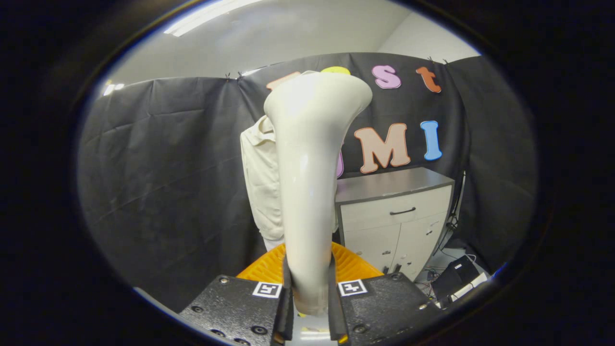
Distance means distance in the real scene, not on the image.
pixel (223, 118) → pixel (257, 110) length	292mm.
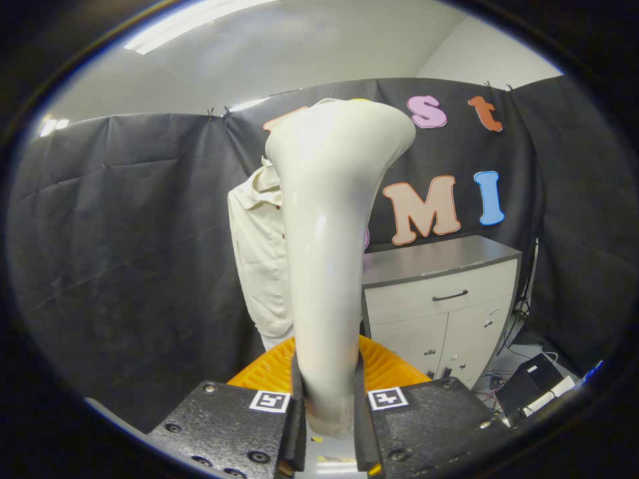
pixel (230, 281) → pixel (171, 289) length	267mm.
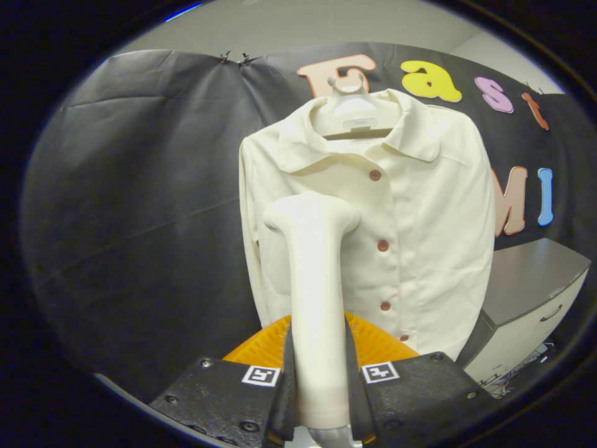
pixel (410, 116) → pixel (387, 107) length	40mm.
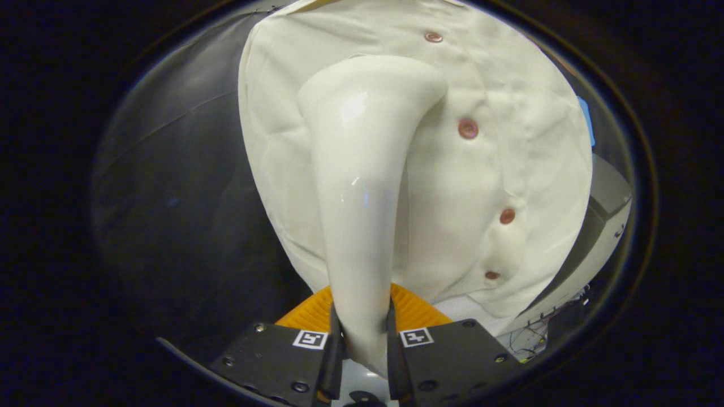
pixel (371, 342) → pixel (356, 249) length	76mm.
